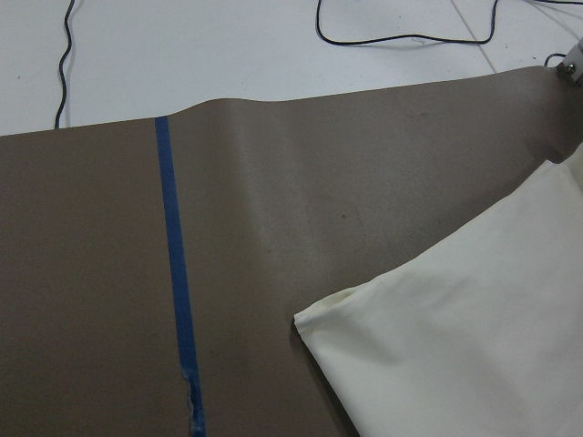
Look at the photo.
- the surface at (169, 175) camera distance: 32 cm.
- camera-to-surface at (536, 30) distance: 59 cm.
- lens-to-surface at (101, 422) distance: 24 cm.
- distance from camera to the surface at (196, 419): 24 cm.
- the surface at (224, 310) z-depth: 27 cm.
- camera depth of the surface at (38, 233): 29 cm.
